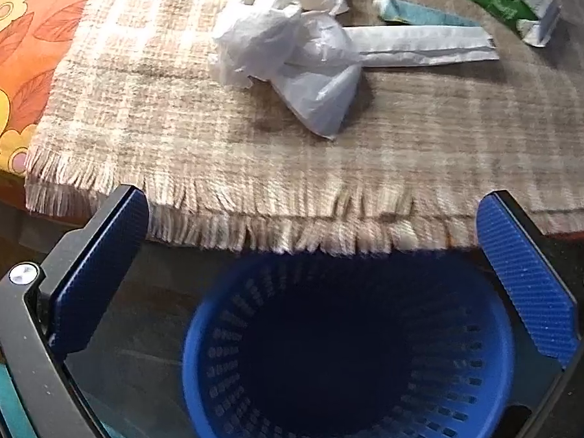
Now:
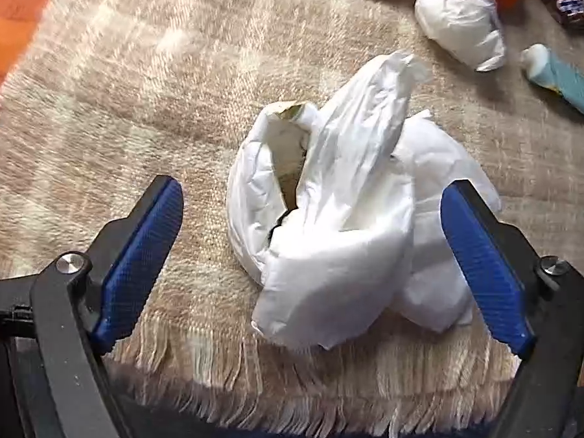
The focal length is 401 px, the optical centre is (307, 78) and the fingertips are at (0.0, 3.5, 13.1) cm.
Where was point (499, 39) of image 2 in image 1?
out of view
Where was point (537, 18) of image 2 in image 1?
out of view
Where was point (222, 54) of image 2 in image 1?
[173, 35]
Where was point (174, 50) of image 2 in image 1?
[147, 37]
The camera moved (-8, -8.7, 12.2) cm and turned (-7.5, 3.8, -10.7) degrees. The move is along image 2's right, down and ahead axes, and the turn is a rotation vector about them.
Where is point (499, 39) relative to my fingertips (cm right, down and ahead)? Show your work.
In image 1: out of view, so can't triangulate
Estimated depth: about 19.5 cm
Right of the camera: about 10.2 cm
Down from the camera: about -2.1 cm
From the fingertips = (right, down, depth) - fingertips = (10.2, -2.1, 19.5) - (0.0, 3.5, 13.1) = (10.2, -5.6, 6.4) cm
Would the fingertips close on that exact spot? no
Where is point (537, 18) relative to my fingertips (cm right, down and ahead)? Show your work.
In image 1: out of view, so can't triangulate
Estimated depth: about 25.8 cm
Right of the camera: about 16.9 cm
Down from the camera: about -4.4 cm
From the fingertips = (right, down, depth) - fingertips = (16.9, -4.4, 25.8) - (0.0, 3.5, 13.1) = (16.9, -7.9, 12.7) cm
Would the fingertips close on that exact spot? no
